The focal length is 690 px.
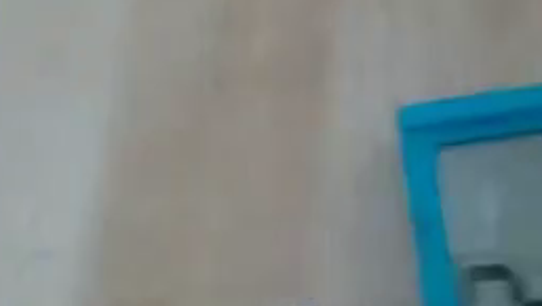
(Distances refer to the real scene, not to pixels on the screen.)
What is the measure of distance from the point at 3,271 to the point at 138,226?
1.18 inches

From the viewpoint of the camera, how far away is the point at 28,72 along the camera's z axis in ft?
0.56

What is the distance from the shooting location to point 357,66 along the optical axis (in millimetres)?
148

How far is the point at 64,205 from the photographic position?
0.16 metres

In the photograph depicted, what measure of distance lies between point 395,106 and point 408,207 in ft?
0.07

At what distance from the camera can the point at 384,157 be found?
13.9cm

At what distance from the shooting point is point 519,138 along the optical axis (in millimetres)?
123

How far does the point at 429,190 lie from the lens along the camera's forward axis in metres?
0.12

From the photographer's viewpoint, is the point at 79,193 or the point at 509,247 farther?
the point at 79,193

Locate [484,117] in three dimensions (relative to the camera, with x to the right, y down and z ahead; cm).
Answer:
(4.0, -0.7, 12.5)

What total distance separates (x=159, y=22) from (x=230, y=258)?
2.30 inches

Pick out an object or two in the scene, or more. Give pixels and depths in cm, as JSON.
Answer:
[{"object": "blue block", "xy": [517, 264], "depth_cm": 11.4}]

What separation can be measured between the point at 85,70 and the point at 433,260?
9.2cm

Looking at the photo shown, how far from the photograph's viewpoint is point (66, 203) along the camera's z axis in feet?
0.51

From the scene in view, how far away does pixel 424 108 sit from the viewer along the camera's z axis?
129 mm

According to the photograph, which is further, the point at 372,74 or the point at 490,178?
the point at 372,74

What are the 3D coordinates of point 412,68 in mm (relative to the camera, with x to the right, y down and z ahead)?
(30, -18, 145)
